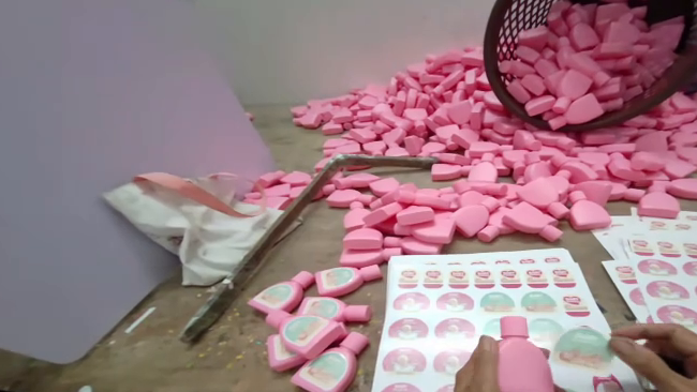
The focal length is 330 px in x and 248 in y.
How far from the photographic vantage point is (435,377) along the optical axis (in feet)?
0.916

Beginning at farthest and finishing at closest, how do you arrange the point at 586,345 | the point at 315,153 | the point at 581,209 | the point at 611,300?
the point at 315,153, the point at 581,209, the point at 611,300, the point at 586,345

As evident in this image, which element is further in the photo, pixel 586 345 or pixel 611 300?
pixel 611 300

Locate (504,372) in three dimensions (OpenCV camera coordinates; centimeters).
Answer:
(12.4, 19.0, 22.2)

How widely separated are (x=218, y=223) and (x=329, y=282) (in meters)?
0.263

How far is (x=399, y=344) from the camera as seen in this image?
1.066 ft

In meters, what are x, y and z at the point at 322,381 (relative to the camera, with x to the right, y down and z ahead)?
(-0.031, 0.246, 0.307)

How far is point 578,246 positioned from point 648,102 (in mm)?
387

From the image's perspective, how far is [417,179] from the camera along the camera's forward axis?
736mm

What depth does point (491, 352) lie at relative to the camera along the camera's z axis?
22.6 cm

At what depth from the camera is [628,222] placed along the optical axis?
1.463ft

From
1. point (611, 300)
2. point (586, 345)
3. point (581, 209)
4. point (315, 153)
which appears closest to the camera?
point (586, 345)

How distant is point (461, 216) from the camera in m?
0.499

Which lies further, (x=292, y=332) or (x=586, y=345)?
(x=292, y=332)

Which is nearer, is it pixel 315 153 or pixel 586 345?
pixel 586 345

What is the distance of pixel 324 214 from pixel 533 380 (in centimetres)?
50.6

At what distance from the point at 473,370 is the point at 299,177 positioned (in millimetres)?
652

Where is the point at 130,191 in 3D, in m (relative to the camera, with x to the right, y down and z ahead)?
(-0.267, 0.002, 0.506)

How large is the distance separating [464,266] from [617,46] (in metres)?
0.624

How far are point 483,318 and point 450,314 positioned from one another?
0.127 feet

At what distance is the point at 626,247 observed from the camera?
391 millimetres

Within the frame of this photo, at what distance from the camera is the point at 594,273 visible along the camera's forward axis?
37.3 cm

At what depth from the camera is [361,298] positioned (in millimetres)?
433
